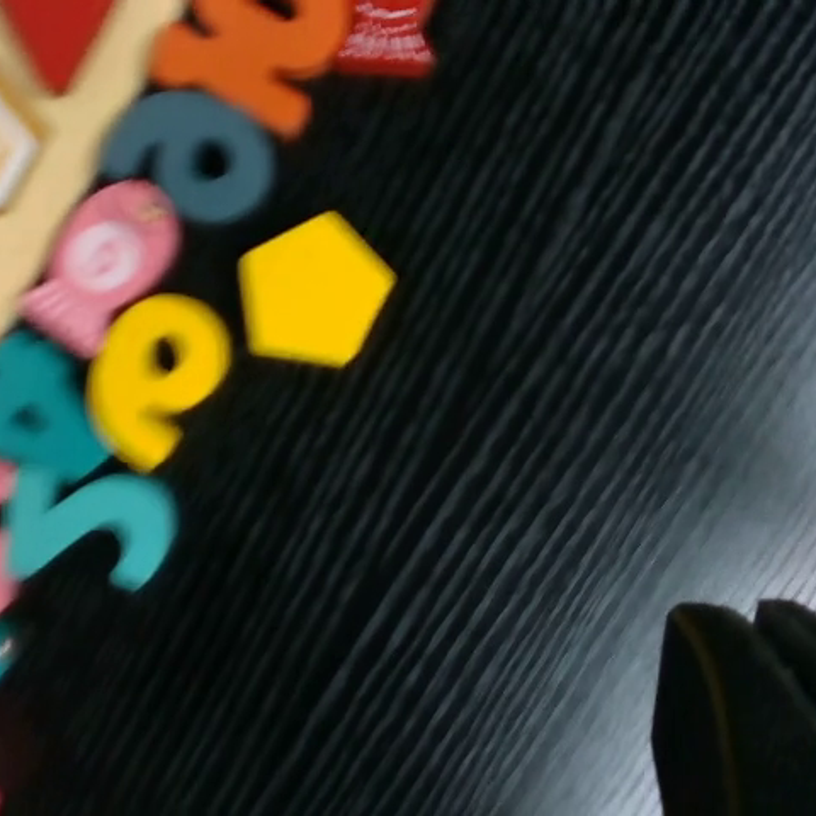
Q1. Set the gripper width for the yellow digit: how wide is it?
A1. 3 centimetres

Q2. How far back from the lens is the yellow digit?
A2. 25 centimetres

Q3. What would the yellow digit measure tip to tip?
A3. 4 centimetres

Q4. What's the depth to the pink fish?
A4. 25 centimetres

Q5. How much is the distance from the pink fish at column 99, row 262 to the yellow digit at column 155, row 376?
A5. 3 centimetres

